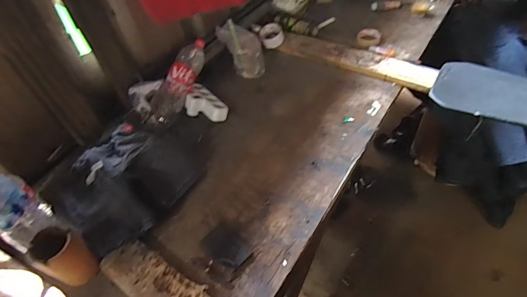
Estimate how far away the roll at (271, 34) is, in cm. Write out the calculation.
Edges: (271, 22), (271, 49)
Physical size ≈ 9.9 cm
Size in pixels = 49 - 22 = 27 px
Focal length ≈ 340 px
Distance from the camera = focal length · physical size / size in pixels = 340 · 9.9 / 27 = 124.7 cm
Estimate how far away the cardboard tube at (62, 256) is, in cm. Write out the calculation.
Edges: (33, 239), (98, 272)
Physical size ≈ 15.8 cm
Size in pixels = √((98 - 33)² + (272 - 239)²) = 73 px
Distance from the camera = focal length · physical size / size in pixels = 340 · 15.8 / 73 = 73.6 cm
